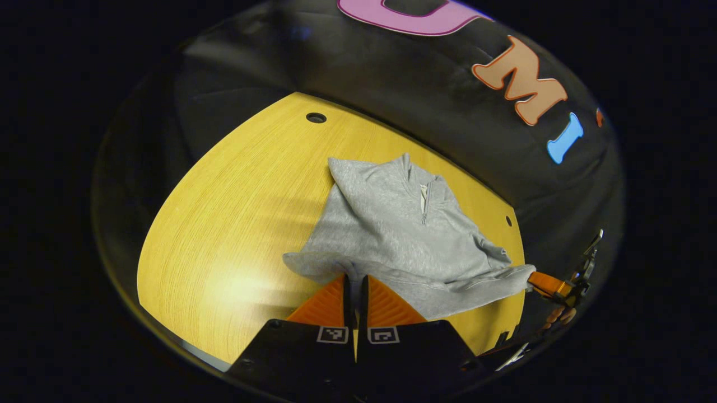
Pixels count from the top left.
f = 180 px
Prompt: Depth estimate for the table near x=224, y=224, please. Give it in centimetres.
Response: 20.1 centimetres

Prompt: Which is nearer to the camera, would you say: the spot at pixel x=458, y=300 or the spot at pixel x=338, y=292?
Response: the spot at pixel x=338, y=292

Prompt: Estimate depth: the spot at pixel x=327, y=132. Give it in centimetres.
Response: 37.2 centimetres

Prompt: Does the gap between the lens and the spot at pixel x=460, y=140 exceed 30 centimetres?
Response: yep

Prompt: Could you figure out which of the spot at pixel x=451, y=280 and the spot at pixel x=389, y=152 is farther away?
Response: the spot at pixel x=389, y=152

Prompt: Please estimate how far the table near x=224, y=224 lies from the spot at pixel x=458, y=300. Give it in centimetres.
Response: 38.4 centimetres

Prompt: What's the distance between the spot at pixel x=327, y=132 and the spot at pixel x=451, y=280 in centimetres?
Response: 42.1 centimetres

